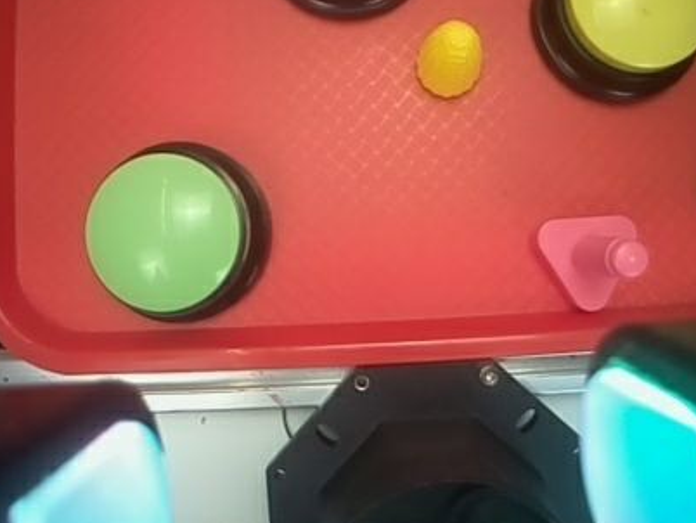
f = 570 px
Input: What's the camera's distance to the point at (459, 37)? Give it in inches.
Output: 9.4 in from the camera.
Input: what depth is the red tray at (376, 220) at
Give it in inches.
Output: Approximately 11.2 in.
